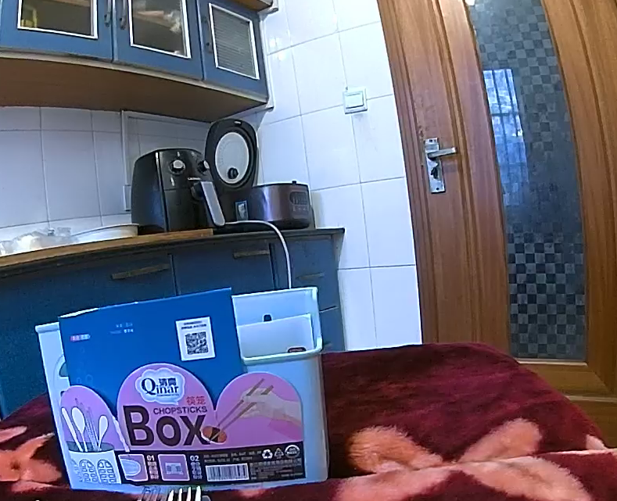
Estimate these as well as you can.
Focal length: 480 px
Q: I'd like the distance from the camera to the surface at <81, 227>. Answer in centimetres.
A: About 139 cm.
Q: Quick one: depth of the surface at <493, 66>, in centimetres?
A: It's about 139 cm away.
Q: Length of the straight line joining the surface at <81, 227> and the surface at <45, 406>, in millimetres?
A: I get 1024 mm.
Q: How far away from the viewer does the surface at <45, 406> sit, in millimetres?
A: About 479 mm from the camera.
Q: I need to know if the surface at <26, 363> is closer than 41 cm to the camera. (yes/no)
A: no
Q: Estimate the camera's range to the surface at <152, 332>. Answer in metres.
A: I'd say 0.27 m.
